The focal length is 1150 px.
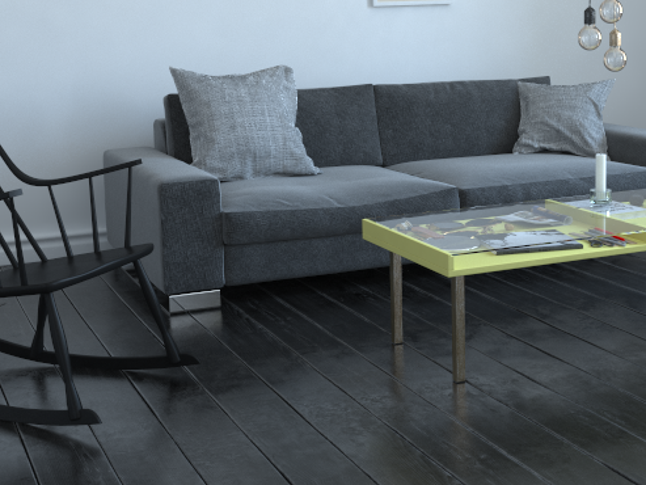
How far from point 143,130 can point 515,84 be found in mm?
1747

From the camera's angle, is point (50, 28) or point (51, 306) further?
point (50, 28)

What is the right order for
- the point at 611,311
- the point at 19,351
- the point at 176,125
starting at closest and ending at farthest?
the point at 19,351
the point at 611,311
the point at 176,125

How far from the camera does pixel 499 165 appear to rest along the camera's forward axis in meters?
4.80

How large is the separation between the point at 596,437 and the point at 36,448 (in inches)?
55.3

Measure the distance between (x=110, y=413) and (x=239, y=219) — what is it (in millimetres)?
1119

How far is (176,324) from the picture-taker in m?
4.06

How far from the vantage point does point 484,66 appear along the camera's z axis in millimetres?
5750

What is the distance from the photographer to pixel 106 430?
122 inches

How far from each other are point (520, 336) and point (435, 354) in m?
0.34

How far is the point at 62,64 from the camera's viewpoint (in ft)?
16.4

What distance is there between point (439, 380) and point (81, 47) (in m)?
2.48

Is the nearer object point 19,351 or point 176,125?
point 19,351

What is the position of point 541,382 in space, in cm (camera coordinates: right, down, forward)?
(63, 40, 333)

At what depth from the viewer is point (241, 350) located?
3740 mm

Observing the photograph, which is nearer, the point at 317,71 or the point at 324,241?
the point at 324,241

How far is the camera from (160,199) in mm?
4083

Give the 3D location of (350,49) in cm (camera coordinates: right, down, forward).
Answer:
(13, -92, 547)

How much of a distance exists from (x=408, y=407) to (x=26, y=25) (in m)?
2.67

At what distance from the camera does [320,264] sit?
14.3 feet

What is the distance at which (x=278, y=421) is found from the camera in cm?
311

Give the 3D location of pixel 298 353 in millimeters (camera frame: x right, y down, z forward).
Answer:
(-75, 345, 3688)

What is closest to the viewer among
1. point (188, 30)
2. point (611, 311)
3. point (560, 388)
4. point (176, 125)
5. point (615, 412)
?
point (615, 412)
